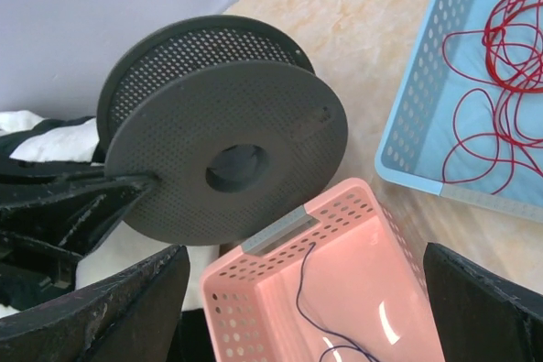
I want to add a text label beside the perforated flange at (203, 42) on its side facing the gripper. Should it go to the left or right of the perforated flange? Right
Is the gripper's horizontal pixel coordinate smaller or larger than the perforated flange's, when x is measured from the right edge of the camera image? Smaller
